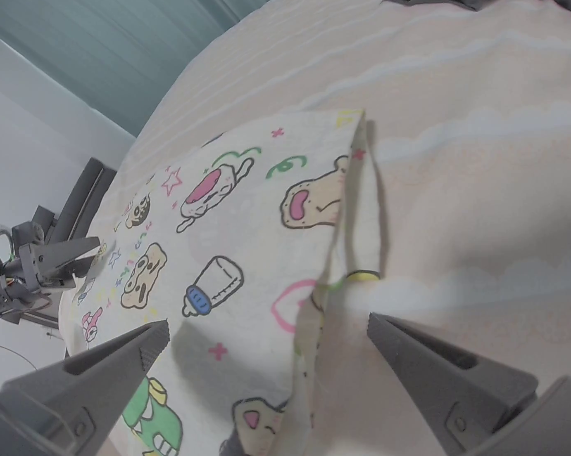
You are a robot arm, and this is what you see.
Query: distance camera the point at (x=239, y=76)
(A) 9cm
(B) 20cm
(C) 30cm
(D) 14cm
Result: C
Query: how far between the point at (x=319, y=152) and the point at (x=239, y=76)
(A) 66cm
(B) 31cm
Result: B
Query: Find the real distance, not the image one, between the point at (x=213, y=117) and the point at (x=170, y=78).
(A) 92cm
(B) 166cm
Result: B
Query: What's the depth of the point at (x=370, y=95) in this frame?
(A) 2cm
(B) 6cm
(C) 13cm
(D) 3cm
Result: C
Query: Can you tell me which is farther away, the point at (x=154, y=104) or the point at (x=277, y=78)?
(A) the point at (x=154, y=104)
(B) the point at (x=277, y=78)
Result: A
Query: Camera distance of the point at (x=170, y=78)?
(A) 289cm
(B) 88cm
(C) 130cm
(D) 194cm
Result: C
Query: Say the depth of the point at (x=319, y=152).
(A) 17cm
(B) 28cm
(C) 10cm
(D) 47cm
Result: C
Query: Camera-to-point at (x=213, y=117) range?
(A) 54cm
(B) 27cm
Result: B
